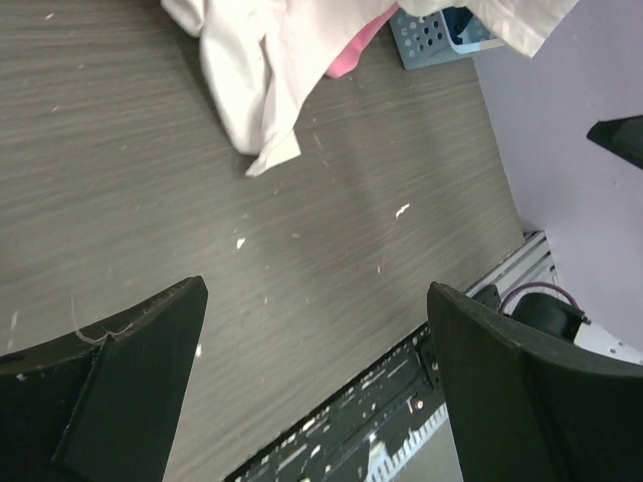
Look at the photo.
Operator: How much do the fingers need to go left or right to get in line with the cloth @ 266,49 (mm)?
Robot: 52 millimeters to the left
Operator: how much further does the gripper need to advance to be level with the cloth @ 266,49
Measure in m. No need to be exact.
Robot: 0.30 meters
